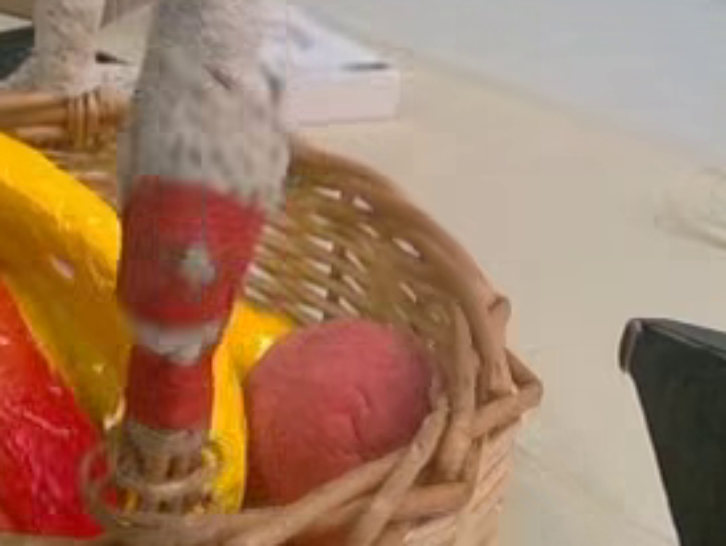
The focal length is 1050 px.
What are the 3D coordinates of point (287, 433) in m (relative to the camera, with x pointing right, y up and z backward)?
(-0.018, -0.037, -0.243)

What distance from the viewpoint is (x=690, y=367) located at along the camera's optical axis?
0.313 feet

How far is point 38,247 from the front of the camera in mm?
255

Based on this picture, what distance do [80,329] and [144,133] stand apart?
13.7 centimetres

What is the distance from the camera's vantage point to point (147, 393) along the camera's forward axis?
138 mm

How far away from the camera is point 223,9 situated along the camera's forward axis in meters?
0.128

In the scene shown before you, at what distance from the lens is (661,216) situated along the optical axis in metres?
0.616

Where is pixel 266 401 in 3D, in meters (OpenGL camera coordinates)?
(-0.023, -0.031, -0.250)

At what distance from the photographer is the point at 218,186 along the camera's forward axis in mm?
129

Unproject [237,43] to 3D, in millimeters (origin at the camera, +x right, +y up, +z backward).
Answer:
(-16, 28, -129)

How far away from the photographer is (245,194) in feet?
0.427

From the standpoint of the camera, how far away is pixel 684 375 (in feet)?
0.317

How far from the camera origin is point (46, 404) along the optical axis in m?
0.220
